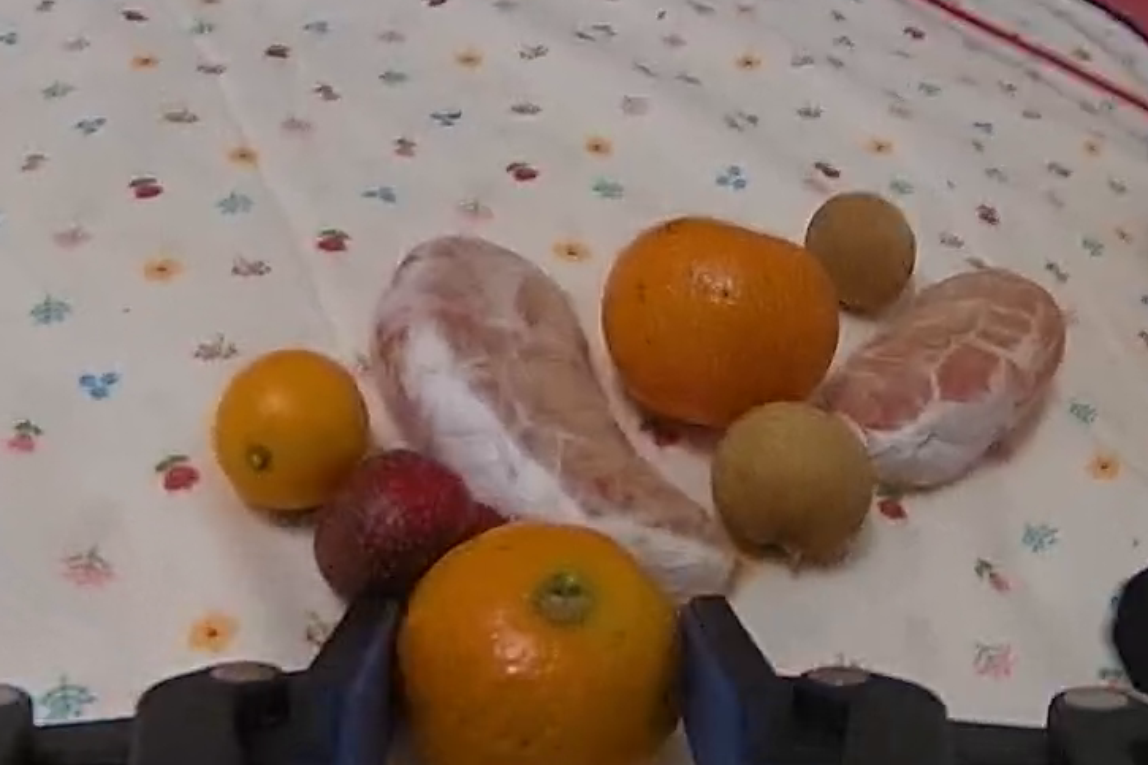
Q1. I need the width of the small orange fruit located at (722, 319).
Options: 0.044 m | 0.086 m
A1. 0.044 m

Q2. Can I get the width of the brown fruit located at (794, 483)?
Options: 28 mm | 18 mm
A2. 28 mm

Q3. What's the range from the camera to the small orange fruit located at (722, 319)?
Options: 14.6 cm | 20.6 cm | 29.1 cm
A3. 20.6 cm

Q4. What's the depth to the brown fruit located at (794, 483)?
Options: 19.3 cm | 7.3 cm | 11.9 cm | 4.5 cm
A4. 19.3 cm

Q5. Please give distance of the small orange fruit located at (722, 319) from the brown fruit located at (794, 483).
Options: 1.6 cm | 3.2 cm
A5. 3.2 cm

